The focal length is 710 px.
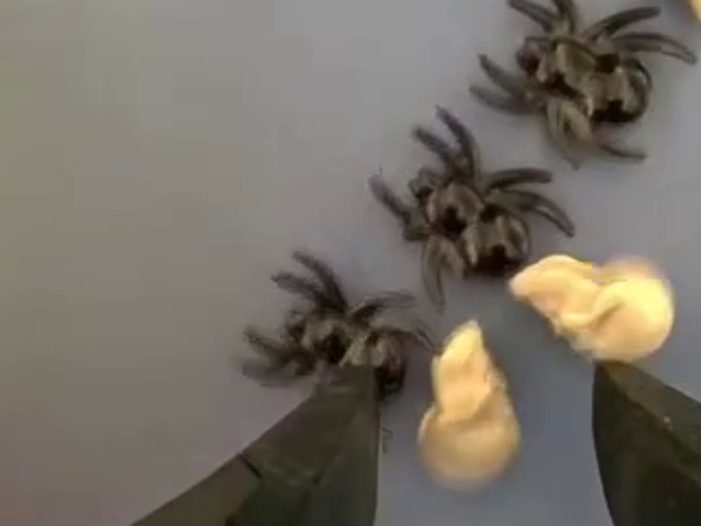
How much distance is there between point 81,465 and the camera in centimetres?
13.5

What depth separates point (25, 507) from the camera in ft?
0.450

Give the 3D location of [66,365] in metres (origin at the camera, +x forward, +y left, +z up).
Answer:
(0.137, 0.053, -0.019)

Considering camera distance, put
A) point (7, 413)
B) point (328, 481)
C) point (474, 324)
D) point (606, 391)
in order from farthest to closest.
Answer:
point (7, 413), point (474, 324), point (606, 391), point (328, 481)

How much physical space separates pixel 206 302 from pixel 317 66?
0.156 feet

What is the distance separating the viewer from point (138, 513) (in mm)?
133

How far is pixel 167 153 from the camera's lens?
0.136 meters

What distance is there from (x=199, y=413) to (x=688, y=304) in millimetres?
89

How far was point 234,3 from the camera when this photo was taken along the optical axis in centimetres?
13.5

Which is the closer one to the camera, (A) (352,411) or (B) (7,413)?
(A) (352,411)

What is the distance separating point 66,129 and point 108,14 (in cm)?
2.3

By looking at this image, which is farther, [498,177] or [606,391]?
[498,177]

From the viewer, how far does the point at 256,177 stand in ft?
0.432

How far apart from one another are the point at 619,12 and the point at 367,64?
4.5cm

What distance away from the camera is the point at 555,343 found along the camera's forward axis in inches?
4.68

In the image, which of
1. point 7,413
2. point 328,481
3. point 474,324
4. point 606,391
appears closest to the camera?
point 328,481

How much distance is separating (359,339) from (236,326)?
24 mm

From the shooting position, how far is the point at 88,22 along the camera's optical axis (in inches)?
5.53

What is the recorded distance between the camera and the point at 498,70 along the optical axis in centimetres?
12.3

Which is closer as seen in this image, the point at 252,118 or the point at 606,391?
the point at 606,391

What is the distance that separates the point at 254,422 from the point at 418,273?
0.040 metres

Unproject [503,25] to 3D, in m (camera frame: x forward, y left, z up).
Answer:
(0.124, -0.027, 0.042)

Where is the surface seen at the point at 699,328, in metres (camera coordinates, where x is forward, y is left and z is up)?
(0.114, -0.059, -0.011)
